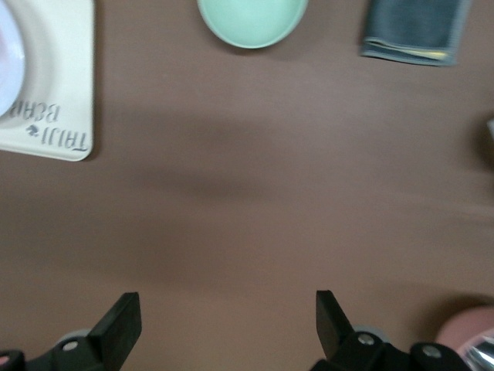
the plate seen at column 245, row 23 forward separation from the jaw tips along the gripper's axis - 28 centimetres
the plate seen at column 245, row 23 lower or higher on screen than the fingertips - higher
